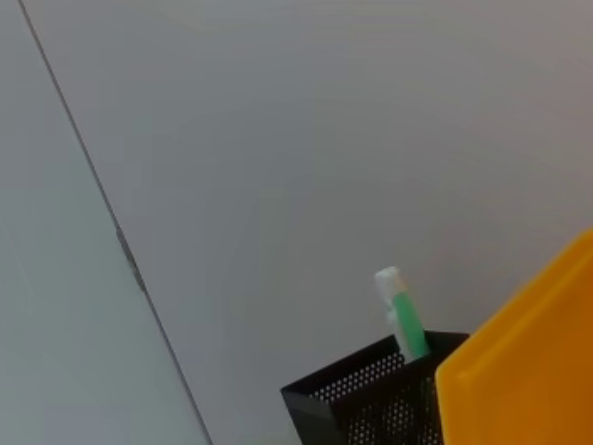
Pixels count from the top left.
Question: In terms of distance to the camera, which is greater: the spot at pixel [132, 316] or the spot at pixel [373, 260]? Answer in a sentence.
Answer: The spot at pixel [132, 316] is the farther one.

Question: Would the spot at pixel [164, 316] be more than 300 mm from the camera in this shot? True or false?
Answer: True.

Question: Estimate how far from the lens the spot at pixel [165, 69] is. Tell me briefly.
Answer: Looks like 661 mm.

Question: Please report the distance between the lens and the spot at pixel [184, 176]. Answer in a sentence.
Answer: It's about 678 mm away.

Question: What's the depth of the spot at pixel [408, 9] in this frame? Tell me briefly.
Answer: 562 mm.

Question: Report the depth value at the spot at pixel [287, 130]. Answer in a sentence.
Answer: The camera is 625 mm from the spot at pixel [287, 130].

